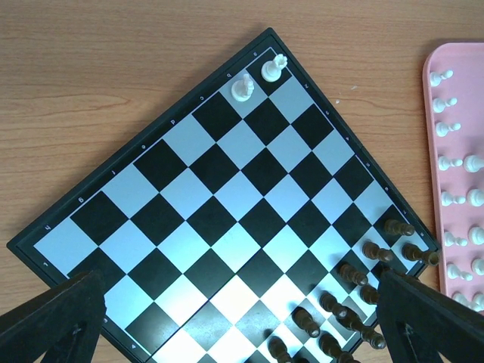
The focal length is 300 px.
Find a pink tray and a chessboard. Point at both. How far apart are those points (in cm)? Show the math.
Pink tray: pixel (463, 58), depth: about 32.8 cm
Chessboard: pixel (219, 223), depth: about 25.3 cm
Gap across the image: about 31.9 cm
Depth gap = 32.8 - 25.3 = 7.5 cm
Total distance = sqrt(gap across the image^2 + depth gap^2) = sqrt(31.9^2 + 7.5^2) = 32.8 cm
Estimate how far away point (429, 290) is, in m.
0.075
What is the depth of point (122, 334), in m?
0.236
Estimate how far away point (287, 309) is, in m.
0.267
